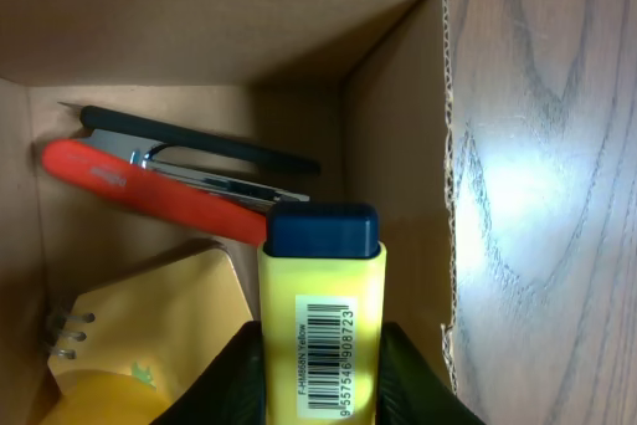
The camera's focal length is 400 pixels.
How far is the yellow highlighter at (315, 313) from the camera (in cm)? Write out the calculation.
Real size ≈ 2.4 cm
Opposite edges: (262, 313), (381, 313)
Size in the image = 381 − 262 = 119 px
Distance from the camera = focal length × real size / size in the image = 400 × 2.4 / 119 = 8.1 cm
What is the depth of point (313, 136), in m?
0.177
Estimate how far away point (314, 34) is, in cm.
11.3
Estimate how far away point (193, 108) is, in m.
0.168
